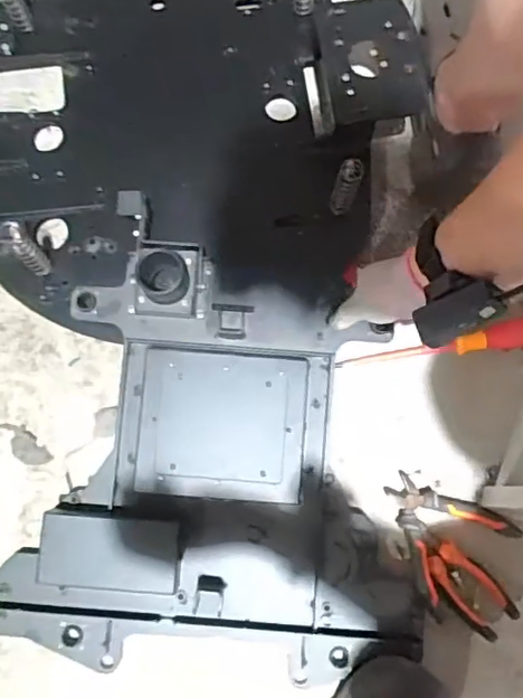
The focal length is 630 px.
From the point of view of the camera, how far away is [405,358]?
74.8 centimetres

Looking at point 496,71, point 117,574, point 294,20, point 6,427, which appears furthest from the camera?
point 294,20

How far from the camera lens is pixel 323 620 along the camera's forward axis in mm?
674

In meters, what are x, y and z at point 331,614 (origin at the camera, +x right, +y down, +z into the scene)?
(0.075, 0.284, 0.676)

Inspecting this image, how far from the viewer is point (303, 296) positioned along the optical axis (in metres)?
0.72

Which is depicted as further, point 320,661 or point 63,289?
point 63,289

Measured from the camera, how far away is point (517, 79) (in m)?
0.57

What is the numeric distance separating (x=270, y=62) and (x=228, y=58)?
0.06m

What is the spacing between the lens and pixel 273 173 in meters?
0.78

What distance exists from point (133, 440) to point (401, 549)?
32.4cm

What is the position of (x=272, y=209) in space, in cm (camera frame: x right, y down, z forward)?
(1.3, -17.4, 79.4)

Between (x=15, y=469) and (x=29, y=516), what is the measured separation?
0.183 ft

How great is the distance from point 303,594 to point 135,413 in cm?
26.8

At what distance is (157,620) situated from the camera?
66.8 cm

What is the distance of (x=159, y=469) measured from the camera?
25.86 inches

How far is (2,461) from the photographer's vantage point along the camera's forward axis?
721 mm

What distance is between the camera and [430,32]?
0.77 metres

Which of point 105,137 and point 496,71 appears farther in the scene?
point 105,137

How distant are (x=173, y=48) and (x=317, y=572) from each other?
2.195 feet

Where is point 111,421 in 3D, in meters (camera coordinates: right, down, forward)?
(-0.175, 0.084, 0.737)

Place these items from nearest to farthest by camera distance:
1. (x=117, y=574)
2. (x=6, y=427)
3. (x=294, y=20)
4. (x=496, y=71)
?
(x=496, y=71), (x=117, y=574), (x=6, y=427), (x=294, y=20)

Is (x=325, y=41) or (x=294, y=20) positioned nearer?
(x=325, y=41)

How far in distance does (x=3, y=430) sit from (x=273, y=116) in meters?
0.51
